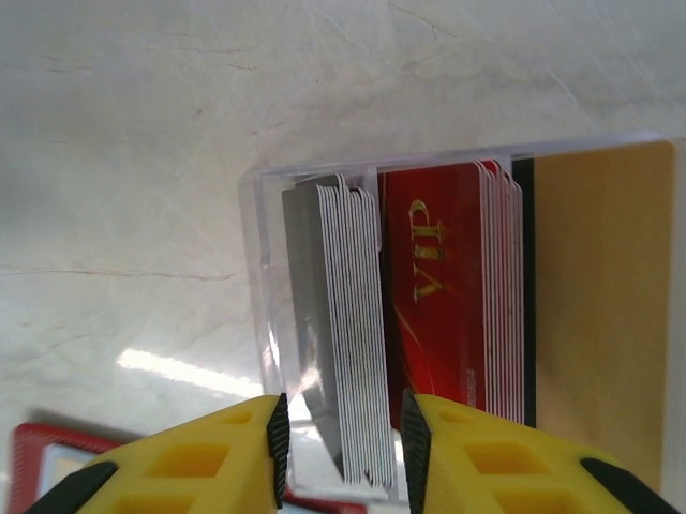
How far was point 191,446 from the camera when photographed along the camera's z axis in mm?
70

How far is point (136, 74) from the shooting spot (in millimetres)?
162

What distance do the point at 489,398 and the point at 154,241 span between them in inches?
5.42

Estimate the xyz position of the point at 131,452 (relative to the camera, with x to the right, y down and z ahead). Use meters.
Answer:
(-0.033, 0.031, 0.066)

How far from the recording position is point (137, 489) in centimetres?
5.7

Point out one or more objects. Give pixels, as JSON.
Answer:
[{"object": "gold card", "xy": [600, 301]}]

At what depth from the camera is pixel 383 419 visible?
0.378 feet

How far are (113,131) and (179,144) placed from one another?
28mm

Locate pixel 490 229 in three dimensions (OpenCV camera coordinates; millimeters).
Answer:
(36, -7, 100)

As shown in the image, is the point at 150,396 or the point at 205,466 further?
the point at 150,396

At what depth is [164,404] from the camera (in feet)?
0.60

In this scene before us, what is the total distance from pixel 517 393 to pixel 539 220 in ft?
0.14

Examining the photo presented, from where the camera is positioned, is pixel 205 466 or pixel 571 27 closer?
pixel 205 466

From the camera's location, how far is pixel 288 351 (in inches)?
6.91

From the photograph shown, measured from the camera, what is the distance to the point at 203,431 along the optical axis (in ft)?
0.24

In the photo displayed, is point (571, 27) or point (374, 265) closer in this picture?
point (374, 265)

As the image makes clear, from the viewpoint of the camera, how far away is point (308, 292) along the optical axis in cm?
11.5

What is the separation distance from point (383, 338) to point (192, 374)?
0.345 feet
